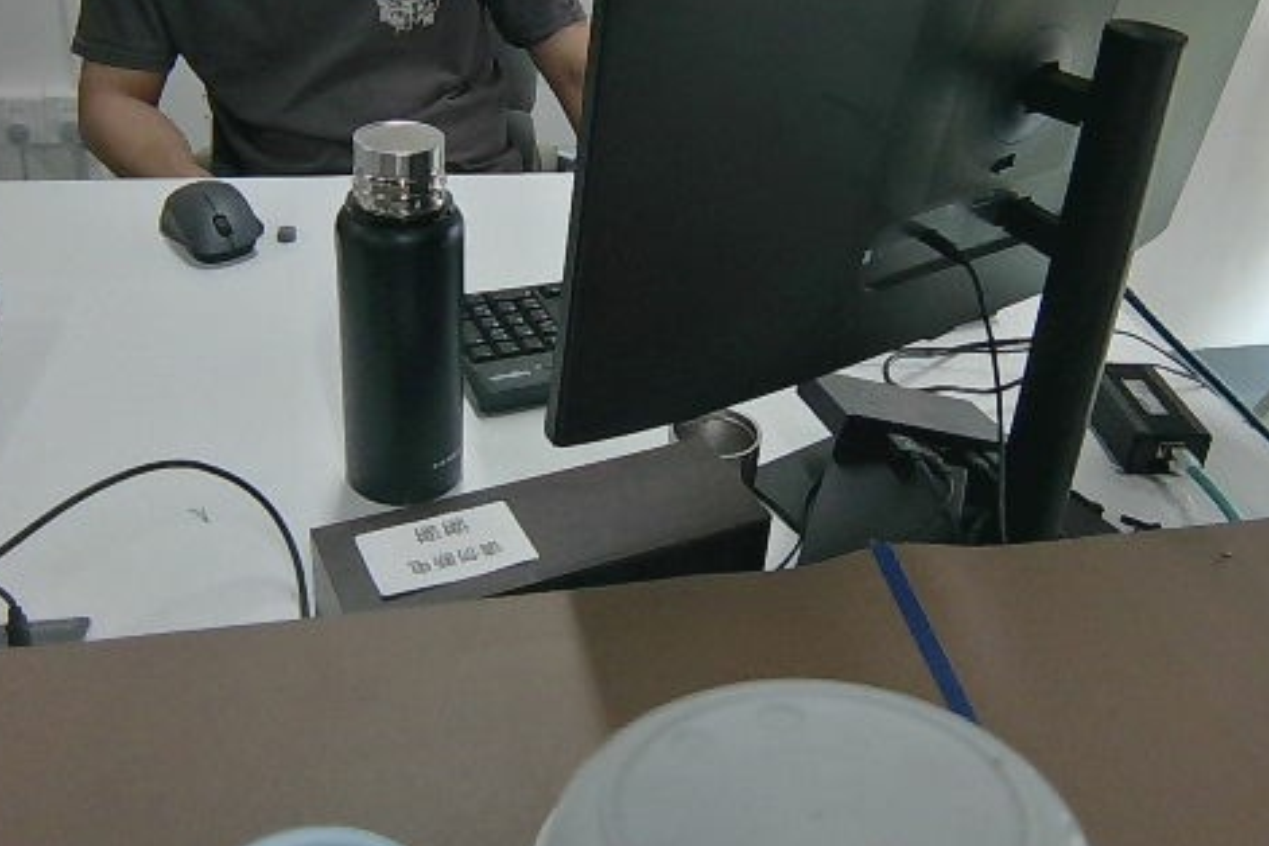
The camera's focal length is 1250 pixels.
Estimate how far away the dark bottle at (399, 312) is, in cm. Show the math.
Physical size ≈ 6.3 cm
Edges: (340, 312), (456, 312)
Size in pixels = 456 − 340 = 116 px
Distance from the camera = focal length × physical size / size in pixels = 1250 × 6.3 / 116 = 67.9 cm
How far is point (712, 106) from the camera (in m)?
0.529
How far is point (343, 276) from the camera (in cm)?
68.8
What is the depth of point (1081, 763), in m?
0.494
